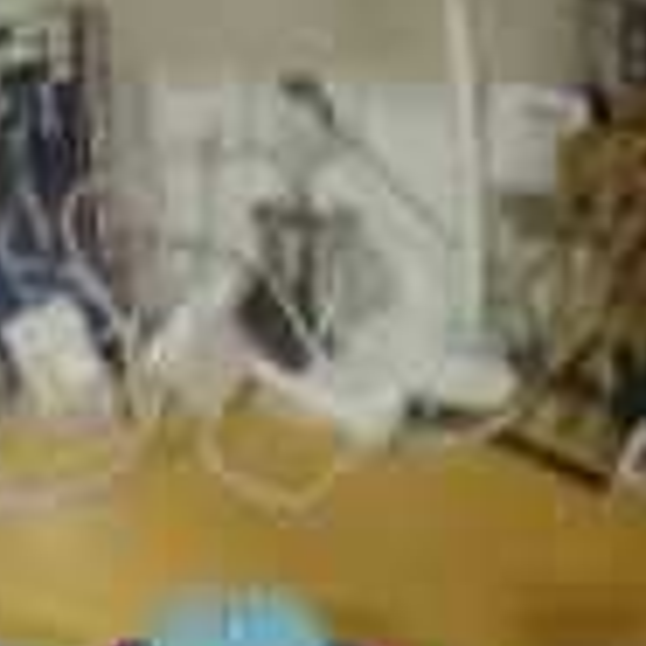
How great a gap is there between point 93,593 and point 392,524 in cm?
22.8

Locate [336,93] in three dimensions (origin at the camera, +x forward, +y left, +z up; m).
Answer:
(0.599, -0.021, 0.238)

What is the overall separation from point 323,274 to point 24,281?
0.296m

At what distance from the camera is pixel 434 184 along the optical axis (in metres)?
0.651

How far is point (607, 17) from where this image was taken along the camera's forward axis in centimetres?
50.9

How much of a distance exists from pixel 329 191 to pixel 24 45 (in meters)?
0.344

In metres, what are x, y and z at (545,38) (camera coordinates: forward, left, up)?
(0.577, -0.251, 0.315)

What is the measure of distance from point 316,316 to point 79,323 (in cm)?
22.2

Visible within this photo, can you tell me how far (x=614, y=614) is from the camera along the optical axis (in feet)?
1.238

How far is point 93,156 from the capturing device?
0.527 meters

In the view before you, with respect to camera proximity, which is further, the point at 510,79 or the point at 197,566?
the point at 510,79

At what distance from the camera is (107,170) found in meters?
0.597

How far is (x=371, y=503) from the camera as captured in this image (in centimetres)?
46.5

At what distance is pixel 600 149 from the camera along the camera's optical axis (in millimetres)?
502

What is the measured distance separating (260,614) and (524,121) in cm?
55.8

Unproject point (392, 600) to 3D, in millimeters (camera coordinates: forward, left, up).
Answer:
(384, -53, -186)

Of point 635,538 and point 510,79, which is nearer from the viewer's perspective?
point 635,538

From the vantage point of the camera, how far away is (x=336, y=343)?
0.595m

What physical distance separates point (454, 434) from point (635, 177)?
30.5 centimetres

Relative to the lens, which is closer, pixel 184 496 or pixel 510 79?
pixel 184 496

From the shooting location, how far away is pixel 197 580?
0.385 meters
